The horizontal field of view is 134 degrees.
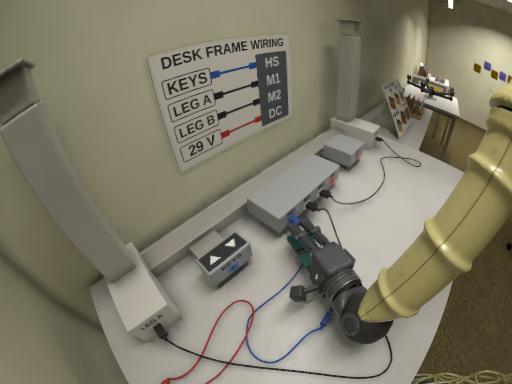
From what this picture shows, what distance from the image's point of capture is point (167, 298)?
1.268 ft

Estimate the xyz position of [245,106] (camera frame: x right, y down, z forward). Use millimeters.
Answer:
(-30, -248, 603)

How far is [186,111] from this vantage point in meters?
0.483

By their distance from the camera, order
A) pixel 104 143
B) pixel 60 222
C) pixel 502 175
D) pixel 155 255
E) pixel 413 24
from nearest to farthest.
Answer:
pixel 502 175, pixel 60 222, pixel 104 143, pixel 155 255, pixel 413 24

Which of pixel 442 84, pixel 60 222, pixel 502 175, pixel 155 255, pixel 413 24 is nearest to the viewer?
pixel 502 175

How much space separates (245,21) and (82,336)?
0.987 m

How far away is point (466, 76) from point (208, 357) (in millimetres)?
5516

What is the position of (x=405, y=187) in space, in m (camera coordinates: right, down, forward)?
(0.504, -0.015, 0.622)

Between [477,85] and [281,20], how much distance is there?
5.010 m

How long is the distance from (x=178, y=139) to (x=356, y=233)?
504 mm

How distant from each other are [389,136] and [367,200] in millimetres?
668

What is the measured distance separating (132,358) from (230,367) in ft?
0.689

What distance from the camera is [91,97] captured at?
0.315 meters

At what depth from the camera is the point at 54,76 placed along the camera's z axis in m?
0.239

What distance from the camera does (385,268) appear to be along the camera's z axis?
0.251m

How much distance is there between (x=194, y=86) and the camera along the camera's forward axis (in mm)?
466

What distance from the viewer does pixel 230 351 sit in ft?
1.094

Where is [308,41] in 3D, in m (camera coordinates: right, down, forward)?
(0.192, -0.551, 0.657)

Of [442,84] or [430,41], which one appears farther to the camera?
[430,41]

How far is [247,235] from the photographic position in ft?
1.807

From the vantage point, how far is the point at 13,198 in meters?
0.249

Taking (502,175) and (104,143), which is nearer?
(502,175)

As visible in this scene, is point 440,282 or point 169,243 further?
point 169,243
